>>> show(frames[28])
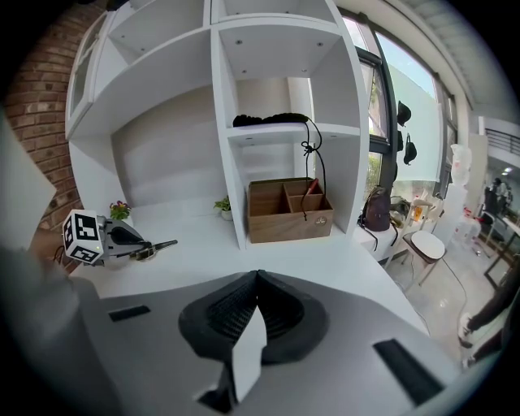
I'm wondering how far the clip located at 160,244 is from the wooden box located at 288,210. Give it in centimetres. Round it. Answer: 38cm
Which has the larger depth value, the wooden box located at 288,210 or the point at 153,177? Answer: The point at 153,177
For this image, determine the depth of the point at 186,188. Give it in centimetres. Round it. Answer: 55cm
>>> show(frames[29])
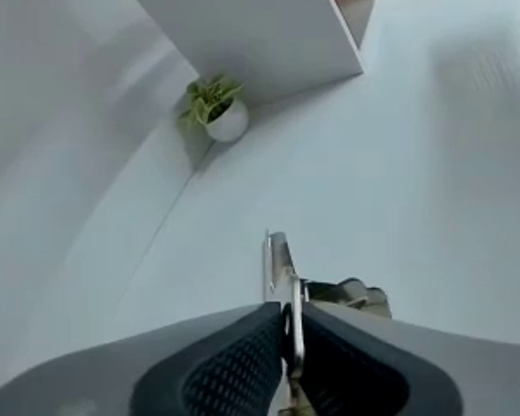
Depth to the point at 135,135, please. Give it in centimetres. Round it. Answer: 40cm
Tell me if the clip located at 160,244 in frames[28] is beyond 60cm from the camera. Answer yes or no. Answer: No
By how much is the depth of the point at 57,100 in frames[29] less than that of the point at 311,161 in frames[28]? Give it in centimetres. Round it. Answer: 18cm
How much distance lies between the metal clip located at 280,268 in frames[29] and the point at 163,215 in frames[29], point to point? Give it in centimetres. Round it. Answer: 20cm
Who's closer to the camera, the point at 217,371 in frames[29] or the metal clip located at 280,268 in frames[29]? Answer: The point at 217,371 in frames[29]
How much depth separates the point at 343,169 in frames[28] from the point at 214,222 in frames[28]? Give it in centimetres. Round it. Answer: 18cm
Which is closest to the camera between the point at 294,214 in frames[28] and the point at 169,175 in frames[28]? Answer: The point at 294,214 in frames[28]
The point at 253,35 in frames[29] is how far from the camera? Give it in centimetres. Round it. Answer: 27cm
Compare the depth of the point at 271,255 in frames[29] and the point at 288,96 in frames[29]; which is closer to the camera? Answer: The point at 271,255 in frames[29]
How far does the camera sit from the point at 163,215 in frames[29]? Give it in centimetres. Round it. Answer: 33cm
